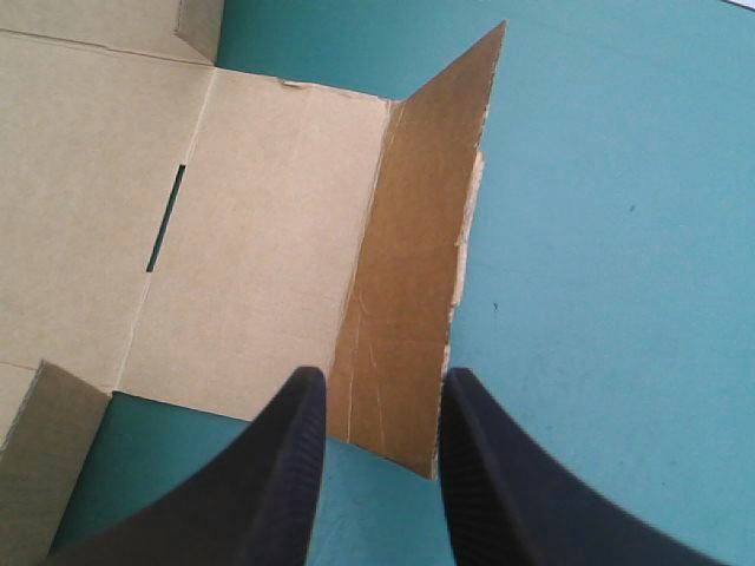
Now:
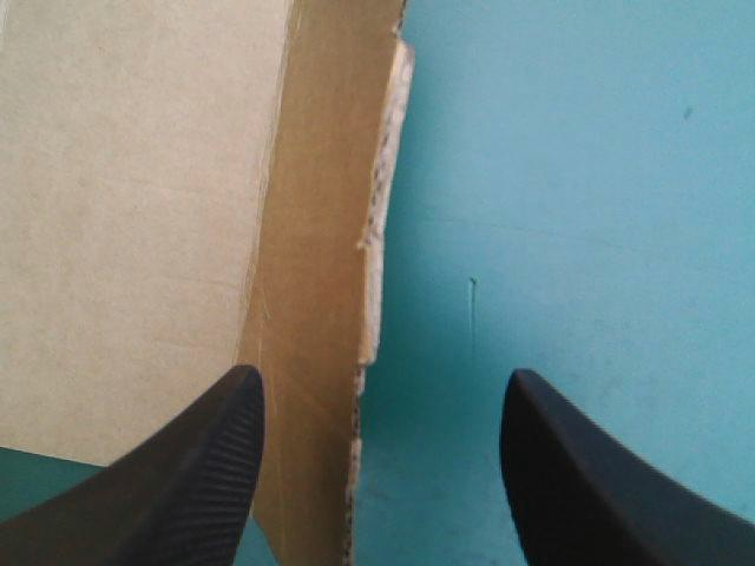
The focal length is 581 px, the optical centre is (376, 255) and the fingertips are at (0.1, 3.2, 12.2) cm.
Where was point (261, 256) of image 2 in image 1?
[358, 279]
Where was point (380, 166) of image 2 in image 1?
[467, 208]
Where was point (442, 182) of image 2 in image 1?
[478, 241]
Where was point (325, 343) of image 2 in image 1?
[423, 306]
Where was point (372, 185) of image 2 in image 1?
[464, 216]
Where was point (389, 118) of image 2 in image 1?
[472, 186]
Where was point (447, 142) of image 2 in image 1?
[483, 216]
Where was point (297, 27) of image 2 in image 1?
[391, 142]
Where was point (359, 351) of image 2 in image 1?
[452, 298]
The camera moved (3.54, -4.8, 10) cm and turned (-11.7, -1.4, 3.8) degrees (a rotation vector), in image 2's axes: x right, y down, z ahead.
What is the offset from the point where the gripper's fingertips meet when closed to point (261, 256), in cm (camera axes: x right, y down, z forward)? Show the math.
In image 1: (358, 279)
Lens distortion: small
With the camera's turn undone = (358, 279) rotated by (11.7, 1.4, -3.8) degrees = (370, 160)
Parallax in x = 370 − 261 = 109 px
Pixels from centre = 370 − 376 = -6 px
Depth = (focal length × move right − pixels from centre × move ahead) / parallax = (581 × 3.54 − (-6) × 10) / 109 = (2056.74 − (-60)) / 109 = 2116.74 / 109 = 19.4 cm
Right of the camera = (x − centre x) × depth / focal length = (261 − 376) × 19.4 / 581 = -3.8 cm
Down from the camera = (y − centre y) × depth / focal length = (256 − 255) × 19.4 / 581 = 0.0 cm
From the fingertips = (right, down, depth) − fingertips = (-3.8, 0.0, 19.4) − (0.1, 3.2, 12.2) = (-3.9, -3.2, 7.2) cm
Would closing now pinch that exact spot? no
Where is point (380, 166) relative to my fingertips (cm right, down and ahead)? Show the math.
In image 1: (467, 208)
Lens distortion: small
With the camera's turn undone = (467, 208) rotated by (11.7, 1.4, -3.8) degrees = (478, 78)
Parallax in x = 478 − 380 = 98 px
Pixels from centre = 478 − 376 = 102 px
Depth = (focal length × move right − pixels from centre × move ahead) / parallax = (581 × 3.54 − 102 × 10) / 98 = (2056.74 − 1020) / 98 = 1036.74 / 98 = 10.6 cm
Right of the camera = (x − centre x) × depth / focal length = (380 − 376) × 10.6 / 581 = 0.1 cm
Down from the camera = (y − centre y) × depth / focal length = (166 − 255) × 10.6 / 581 = -1.6 cm
From the fingertips = (right, down, depth) − fingertips = (0.1, -1.6, 10.6) − (0.1, 3.2, 12.2) = (0.0, -4.8, -1.6) cm
Would closing now pinch that exact spot? no
